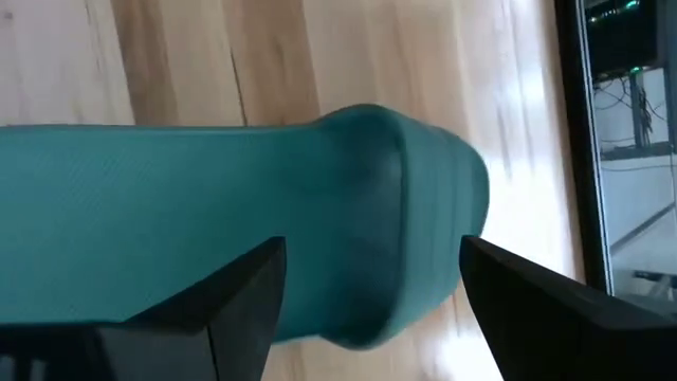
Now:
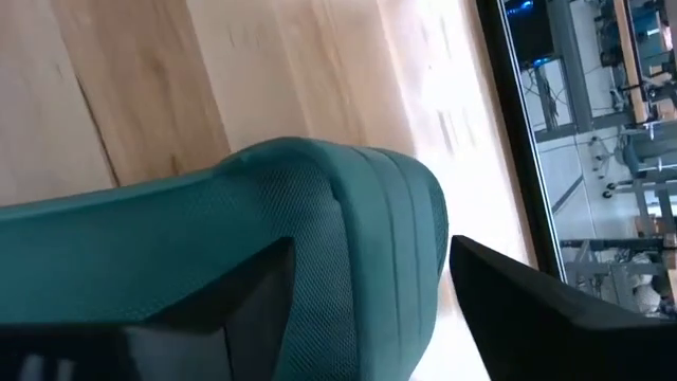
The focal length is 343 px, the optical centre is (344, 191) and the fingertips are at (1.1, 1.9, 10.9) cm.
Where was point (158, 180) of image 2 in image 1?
[269, 126]
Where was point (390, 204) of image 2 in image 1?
[438, 178]
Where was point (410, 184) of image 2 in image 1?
[458, 166]
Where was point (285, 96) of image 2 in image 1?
[365, 78]
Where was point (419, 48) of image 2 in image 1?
[487, 46]
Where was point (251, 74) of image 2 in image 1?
[342, 58]
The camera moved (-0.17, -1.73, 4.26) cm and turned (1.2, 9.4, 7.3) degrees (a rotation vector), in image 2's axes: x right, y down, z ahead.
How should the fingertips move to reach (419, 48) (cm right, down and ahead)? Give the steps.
Same point in image 1: (487, 46)
Lens distortion: small, but the point shifts too little to triangulate reliably
Estimated depth ≈ 26.2 cm
Right of the camera ≈ 5.8 cm
Down from the camera ≈ -11.1 cm
Offset = (right, down, depth) - fingertips = (5.8, -11.1, 26.2) - (1.1, 1.9, 10.9) = (4.7, -13.0, 15.3) cm
If I closed now, would that point be between the fingertips? no
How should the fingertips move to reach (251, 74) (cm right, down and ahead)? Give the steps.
Same point in image 1: (342, 58)
Lens distortion: small
Corrected for the turn = (342, 58) rotated by (-1.2, -9.4, -7.3) degrees = (269, 69)
Parallax in x = 269 - 251 = 18 px
Pixels from centre = 269 - 344 = -75 px
Depth = (focal length · move right - pixels from centre · move ahead) / parallax = (343 · (-0.17) - (-75) · 4.26) / 18 = (-58.31 - (-319.5)) / 18 = 261.19 / 18 = 14.5 cm
Right of the camera = (x - centre x) · depth / focal length = (251 - 344) · 14.5 / 343 = -3.9 cm
Down from the camera = (y - centre y) · depth / focal length = (74 - 191) · 14.5 / 343 = -4.9 cm
Offset = (right, down, depth) - fingertips = (-3.9, -4.9, 14.5) - (1.1, 1.9, 10.9) = (-5.0, -6.8, 3.6) cm
If I closed now, would that point be between the fingertips? no
